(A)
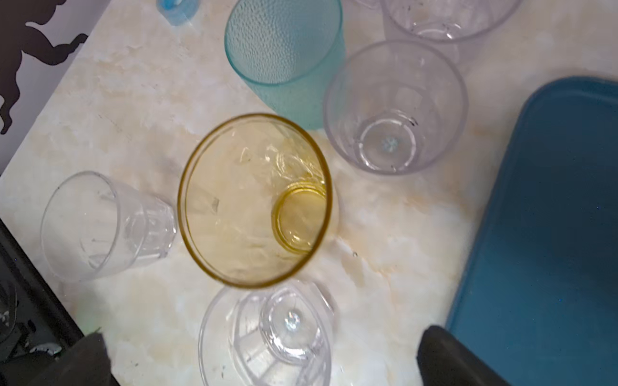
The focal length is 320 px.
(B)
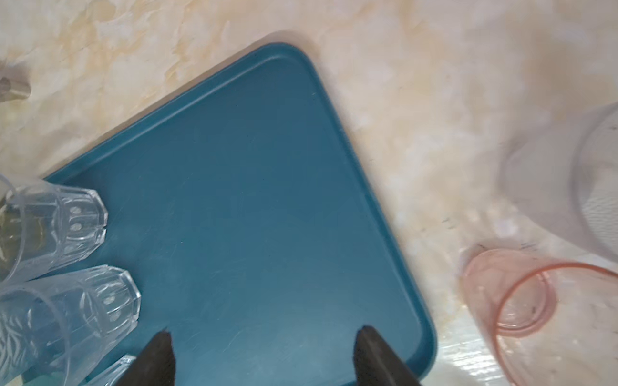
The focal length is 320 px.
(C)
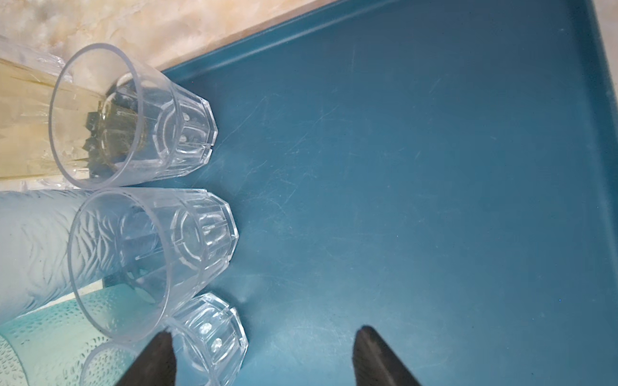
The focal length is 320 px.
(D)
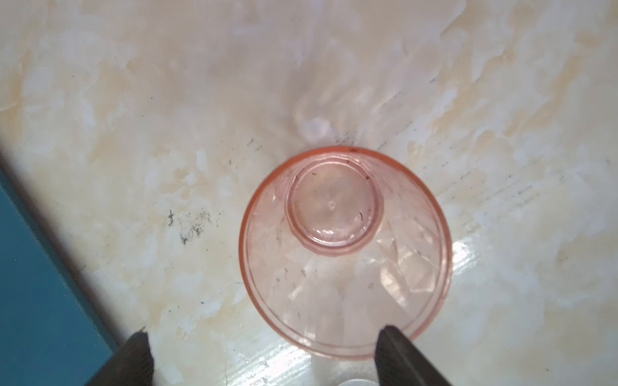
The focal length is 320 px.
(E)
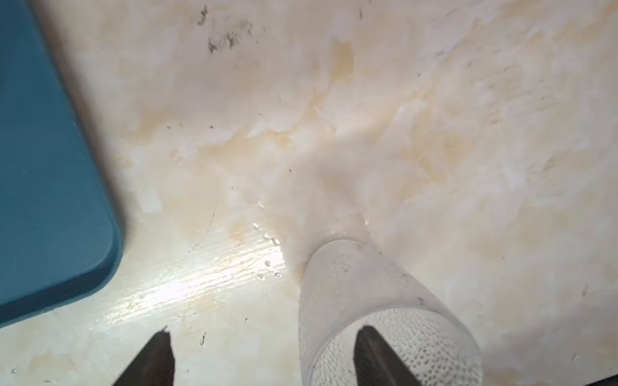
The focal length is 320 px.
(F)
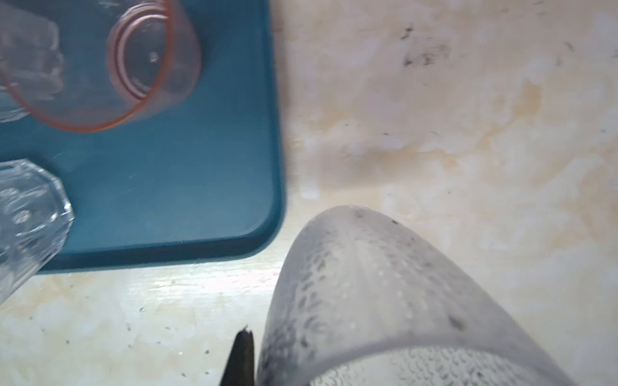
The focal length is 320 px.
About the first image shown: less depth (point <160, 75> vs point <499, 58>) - point <499, 58>
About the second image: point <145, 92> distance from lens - 284 millimeters
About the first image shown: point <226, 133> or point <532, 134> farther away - point <532, 134>
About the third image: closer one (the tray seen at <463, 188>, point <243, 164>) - the tray seen at <463, 188>
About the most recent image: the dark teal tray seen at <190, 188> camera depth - 198 millimeters
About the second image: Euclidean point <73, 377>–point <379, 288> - 229 millimeters
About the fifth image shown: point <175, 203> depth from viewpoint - 182 millimeters
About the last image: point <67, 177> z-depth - 192 millimeters
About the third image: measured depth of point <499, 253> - 204 millimeters
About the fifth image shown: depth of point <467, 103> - 198 millimeters
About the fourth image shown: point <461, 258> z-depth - 197 millimeters
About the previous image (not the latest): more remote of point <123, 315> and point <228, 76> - point <123, 315>
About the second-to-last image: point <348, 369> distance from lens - 136 millimeters
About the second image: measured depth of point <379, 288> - 266 millimeters
